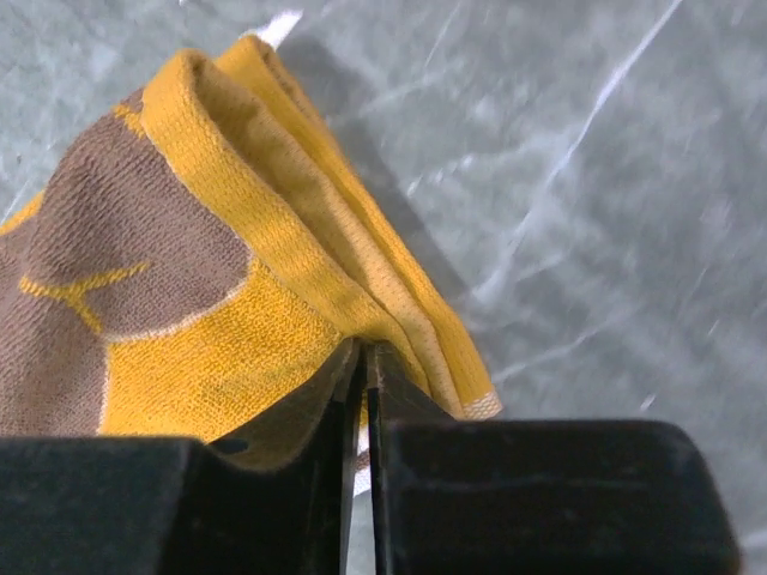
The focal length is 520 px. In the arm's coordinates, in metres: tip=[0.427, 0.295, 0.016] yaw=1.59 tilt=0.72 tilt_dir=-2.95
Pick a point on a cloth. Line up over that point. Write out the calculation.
Cloth: pixel (155, 300)
Where the gripper would land: (370, 343)
Offset right in the picture ≈ -0.059 m
Offset up in the picture ≈ 0.015 m
Picture right, in the arm's axes = (cos(yaw), sin(yaw)) = (cos(1.59), sin(1.59)) = (-0.019, 1.000)
Picture up, in the arm's axes = (-sin(yaw), cos(yaw)) = (-1.000, -0.019)
Move = offset right × picture right + offset up × picture up = -0.059 × (-0.019, 1.000) + 0.015 × (-1.000, -0.019) = (-0.014, -0.059) m
New position = tip + move = (0.427, 0.295) + (-0.014, -0.059) = (0.413, 0.236) m
Length of the move = √((-0.014)² + (-0.059)²) = 0.061 m
Lined up already (within 0.02 m)? 0.061 ≥ 0.02, so no
